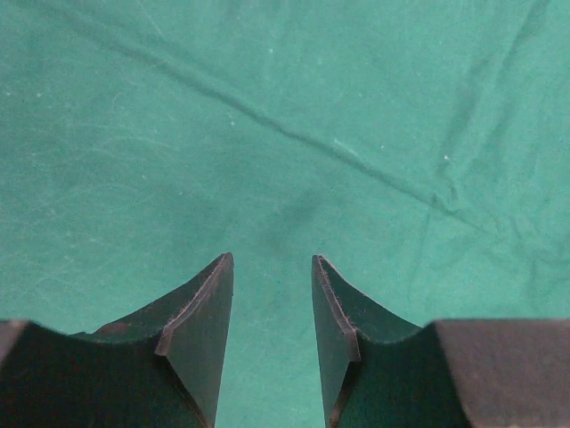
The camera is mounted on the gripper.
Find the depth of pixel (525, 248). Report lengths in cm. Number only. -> 26.2
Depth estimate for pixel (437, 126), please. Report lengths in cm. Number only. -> 22.9
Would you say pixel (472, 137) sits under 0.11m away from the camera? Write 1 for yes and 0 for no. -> 0
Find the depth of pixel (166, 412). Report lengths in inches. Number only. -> 2.7
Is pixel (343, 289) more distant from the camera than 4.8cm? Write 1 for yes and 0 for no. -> 1
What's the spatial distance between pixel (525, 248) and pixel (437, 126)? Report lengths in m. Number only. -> 0.122
